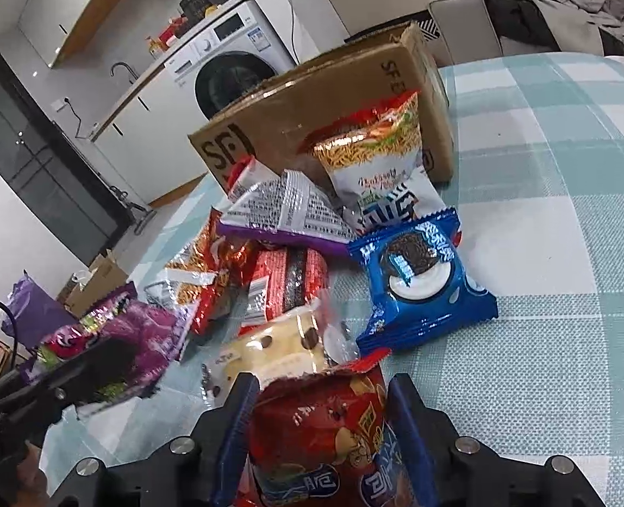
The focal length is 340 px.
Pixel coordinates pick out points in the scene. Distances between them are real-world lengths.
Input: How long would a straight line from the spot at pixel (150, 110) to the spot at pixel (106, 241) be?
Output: ~1.273 meters
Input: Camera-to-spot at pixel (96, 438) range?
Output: ~0.243 meters
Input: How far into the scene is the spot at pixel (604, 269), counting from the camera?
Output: ~0.133 meters
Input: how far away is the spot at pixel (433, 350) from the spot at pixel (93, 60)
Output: ~3.538 meters
